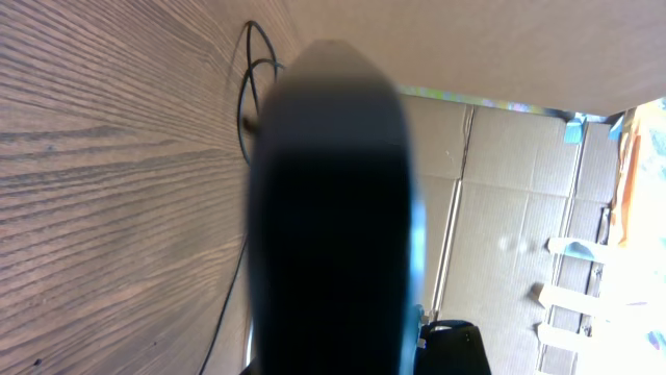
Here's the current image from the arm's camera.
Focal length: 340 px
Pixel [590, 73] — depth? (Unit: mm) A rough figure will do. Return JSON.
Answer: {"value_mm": 640}
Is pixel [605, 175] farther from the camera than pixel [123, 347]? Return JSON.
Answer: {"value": true}
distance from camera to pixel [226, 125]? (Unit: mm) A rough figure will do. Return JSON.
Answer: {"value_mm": 403}
